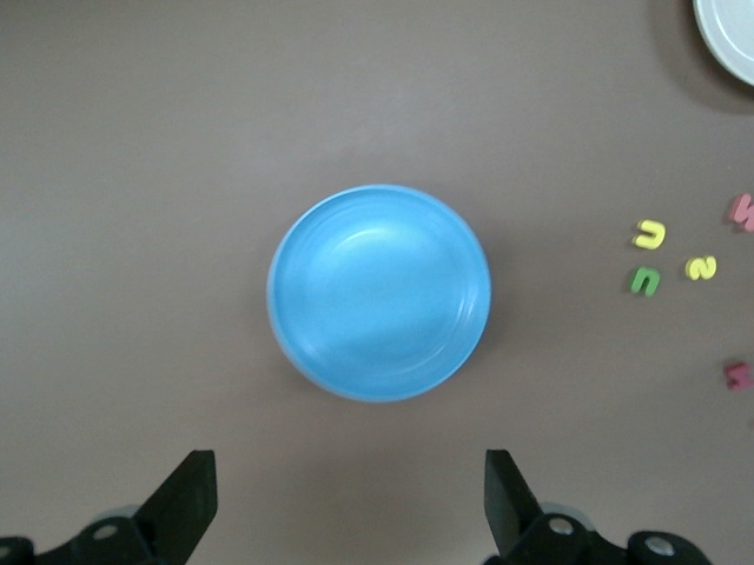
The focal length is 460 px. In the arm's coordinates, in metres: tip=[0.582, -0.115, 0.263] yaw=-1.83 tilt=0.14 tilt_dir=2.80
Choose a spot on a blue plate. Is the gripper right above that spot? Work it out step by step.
Blue plate: at (379, 293)
Spot straight below the gripper: (372, 290)
Offset right in the image ≈ 0.006 m
Offset up in the image ≈ -0.004 m
Image right, in the arm's axes = (cos(yaw), sin(yaw)) = (cos(-1.83), sin(-1.83)) = (-0.256, -0.967)
Image up, in the arm's axes = (-sin(yaw), cos(yaw)) = (0.967, -0.256)
Move = offset right · image right + offset up · image up = 0.006 · (-0.256, -0.967) + (-0.004) · (0.967, -0.256) = (-0.005, -0.005) m
Target = tip + move = (0.582, -0.115) + (-0.005, -0.005) = (0.577, -0.120) m
Distance to move = √((-0.005)² + (-0.005)²) = 0.007 m
Lined up (within 0.02 m)? 0.007 < 0.02, so yes
